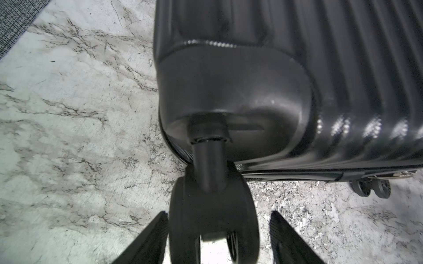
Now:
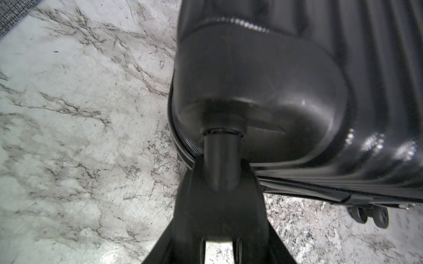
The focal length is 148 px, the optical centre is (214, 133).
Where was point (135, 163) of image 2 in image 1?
[132, 155]
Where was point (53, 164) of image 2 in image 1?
[60, 162]
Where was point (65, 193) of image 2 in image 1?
[72, 186]
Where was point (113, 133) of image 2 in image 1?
[110, 130]
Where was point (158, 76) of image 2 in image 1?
[148, 74]
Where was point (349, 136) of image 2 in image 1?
moved
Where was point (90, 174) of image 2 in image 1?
[93, 167]
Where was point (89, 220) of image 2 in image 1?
[95, 209]
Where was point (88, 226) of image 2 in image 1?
[95, 213]
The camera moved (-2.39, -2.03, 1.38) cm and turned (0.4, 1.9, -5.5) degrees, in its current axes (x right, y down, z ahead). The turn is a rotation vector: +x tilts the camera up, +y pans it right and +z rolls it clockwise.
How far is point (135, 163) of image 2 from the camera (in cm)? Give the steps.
Match in image 1: (132, 155)
Lens distortion: small
With the camera's turn undone = (132, 155) rotated by (-0.4, -1.9, 5.5) degrees = (124, 148)
Parallax in y = 148 - 163 = -15 px
Pixels from centre = 148 - 133 = 15 px
Depth = (focal length · move down - pixels from centre · move ahead) / parallax = (148 · (-2.03) - 15 · 1.38) / (-15) = (-300.44 - 20.7) / (-15) = -321.14 / (-15) = 21.4 cm
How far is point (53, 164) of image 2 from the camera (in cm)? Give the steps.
Match in image 1: (60, 162)
Lens distortion: small
With the camera's turn undone = (60, 162) rotated by (-0.4, -1.9, 5.5) degrees = (47, 148)
Parallax in y = 148 - 164 = -16 px
Pixels from centre = 148 - 133 = 15 px
Depth = (focal length · move down - pixels from centre · move ahead) / parallax = (148 · (-2.03) - 15 · 1.38) / (-16) = (-300.44 - 20.7) / (-16) = -321.14 / (-16) = 20.1 cm
